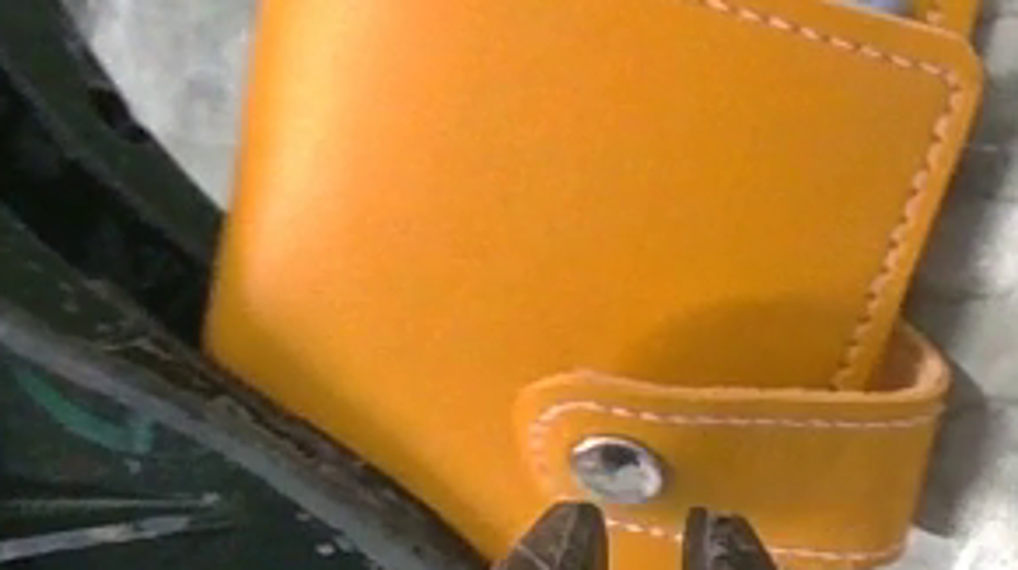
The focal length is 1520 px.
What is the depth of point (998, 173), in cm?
15.5
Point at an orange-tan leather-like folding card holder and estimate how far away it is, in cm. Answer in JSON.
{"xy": [596, 169], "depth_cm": 14.3}
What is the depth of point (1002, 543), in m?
0.16
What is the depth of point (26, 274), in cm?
16.1
